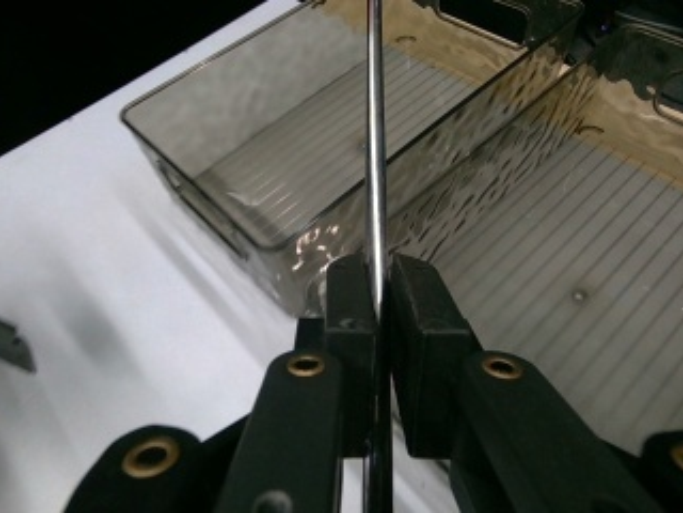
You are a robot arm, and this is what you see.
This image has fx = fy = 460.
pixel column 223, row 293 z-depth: 28.9cm
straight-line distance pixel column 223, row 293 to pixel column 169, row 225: 7.4cm
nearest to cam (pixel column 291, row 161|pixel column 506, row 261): Pixel column 506, row 261
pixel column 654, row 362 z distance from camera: 24.1cm
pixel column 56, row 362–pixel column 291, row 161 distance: 20.4cm
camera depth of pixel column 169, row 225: 32.4cm
